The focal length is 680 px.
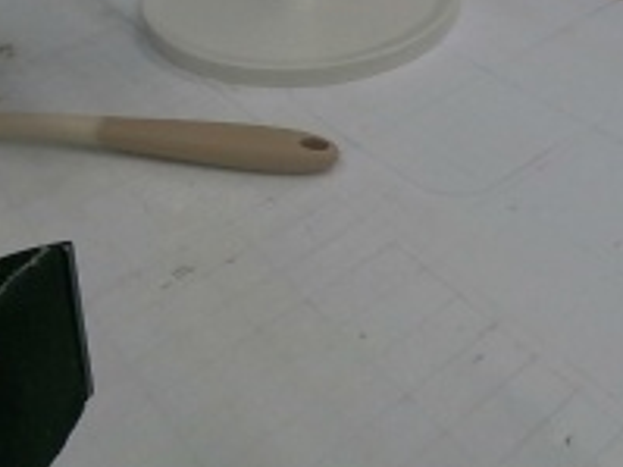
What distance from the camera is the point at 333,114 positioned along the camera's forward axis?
0.366m

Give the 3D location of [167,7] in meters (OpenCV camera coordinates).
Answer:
(-0.092, -0.144, 0.439)

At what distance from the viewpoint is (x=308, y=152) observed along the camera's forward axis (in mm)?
326

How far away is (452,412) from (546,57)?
9.59 inches

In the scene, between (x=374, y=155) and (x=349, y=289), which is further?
(x=374, y=155)

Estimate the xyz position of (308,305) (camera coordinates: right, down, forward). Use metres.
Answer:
(-0.001, 0.029, 0.275)

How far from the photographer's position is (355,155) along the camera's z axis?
1.119 ft

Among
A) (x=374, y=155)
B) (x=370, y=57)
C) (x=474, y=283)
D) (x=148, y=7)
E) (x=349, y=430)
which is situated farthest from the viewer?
(x=148, y=7)

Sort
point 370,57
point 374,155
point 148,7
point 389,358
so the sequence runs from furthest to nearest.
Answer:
point 148,7, point 370,57, point 374,155, point 389,358

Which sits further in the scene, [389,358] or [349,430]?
[389,358]

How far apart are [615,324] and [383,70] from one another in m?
0.200

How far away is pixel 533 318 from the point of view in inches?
10.39

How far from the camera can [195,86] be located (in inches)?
15.50

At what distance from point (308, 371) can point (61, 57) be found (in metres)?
0.280

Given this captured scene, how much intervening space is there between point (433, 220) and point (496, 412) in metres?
0.097

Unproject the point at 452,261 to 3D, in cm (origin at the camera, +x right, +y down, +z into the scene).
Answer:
(6.0, 1.2, 28.7)

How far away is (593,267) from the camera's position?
0.918ft

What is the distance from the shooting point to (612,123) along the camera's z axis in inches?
13.62

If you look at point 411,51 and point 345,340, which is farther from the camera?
point 411,51

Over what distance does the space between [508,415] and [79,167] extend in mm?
238

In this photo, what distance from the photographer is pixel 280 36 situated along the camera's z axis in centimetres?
40.7

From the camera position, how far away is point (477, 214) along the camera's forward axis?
1.003ft

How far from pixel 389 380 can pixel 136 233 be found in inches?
5.36
